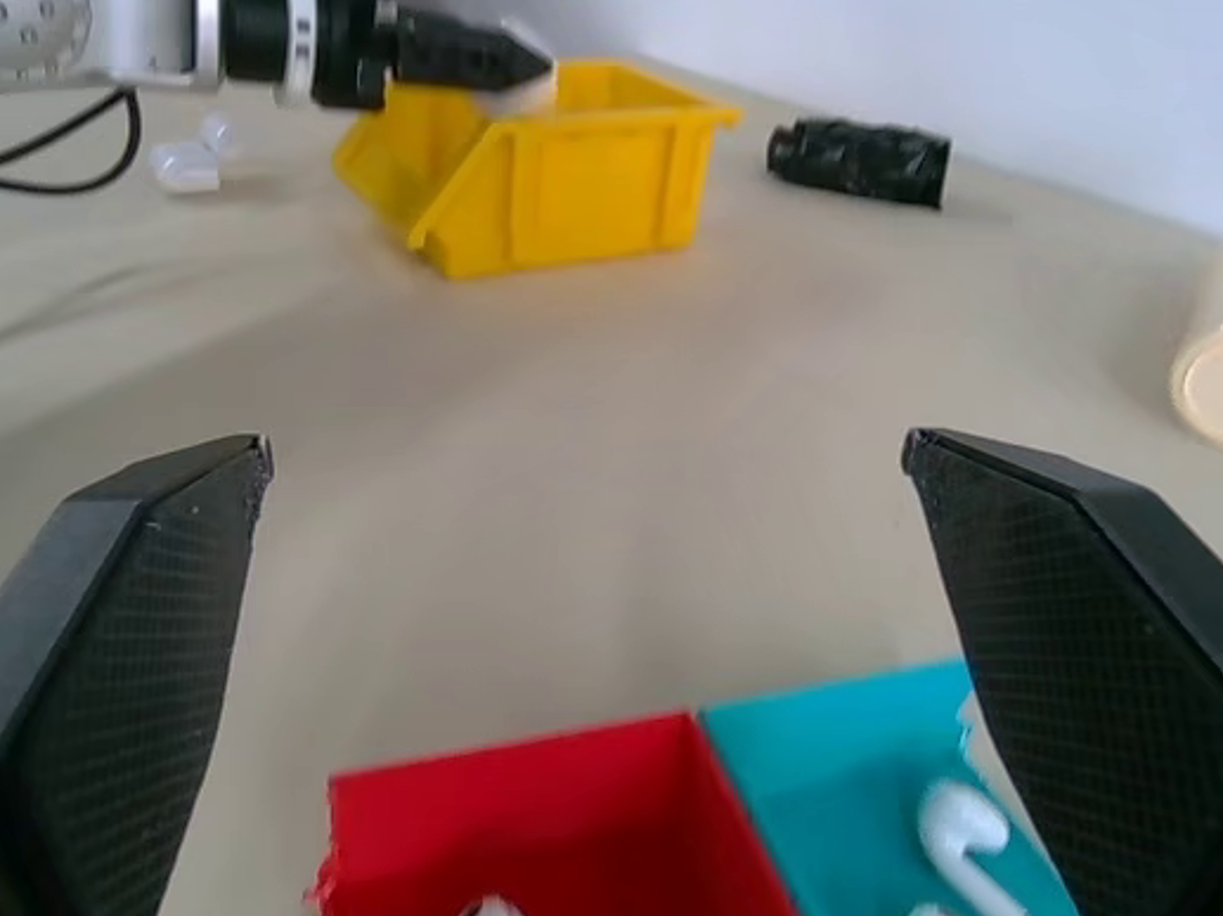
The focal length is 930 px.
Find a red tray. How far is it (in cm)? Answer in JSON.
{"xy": [613, 831], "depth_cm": 19.4}
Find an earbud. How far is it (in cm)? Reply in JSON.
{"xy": [949, 831], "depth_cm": 19.3}
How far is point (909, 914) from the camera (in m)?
0.184
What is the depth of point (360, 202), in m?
0.531
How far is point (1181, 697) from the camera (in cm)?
6.2
